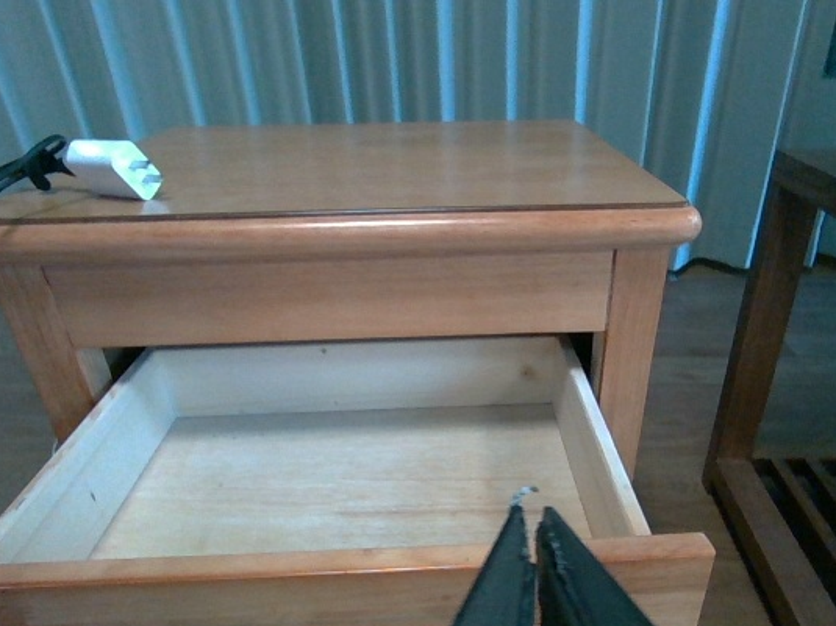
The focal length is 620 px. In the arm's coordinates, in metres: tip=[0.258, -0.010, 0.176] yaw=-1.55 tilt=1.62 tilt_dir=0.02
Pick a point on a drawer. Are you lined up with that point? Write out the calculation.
Drawer: at (342, 570)
Spot straight below the gripper: below the picture
Error right in the picture ≈ -0.065 m
Error up in the picture ≈ 0.116 m
Picture right, in the arm's axes = (cos(yaw), sin(yaw)) = (cos(-1.55), sin(-1.55)) = (0.021, -1.000)
Picture up, in the arm's axes = (-sin(yaw), cos(yaw)) = (1.000, 0.021)
Move = error right × picture right + error up × picture up = -0.065 × (0.021, -1.000) + 0.116 × (1.000, 0.021) = (0.115, 0.067) m
Goal = tip + move = (0.258, -0.010) + (0.115, 0.067) = (0.373, 0.057) m
Distance to move = √(0.115² + 0.067²) = 0.133 m
Lined up (within 0.02 m)? 0.133 ≥ 0.02, so no
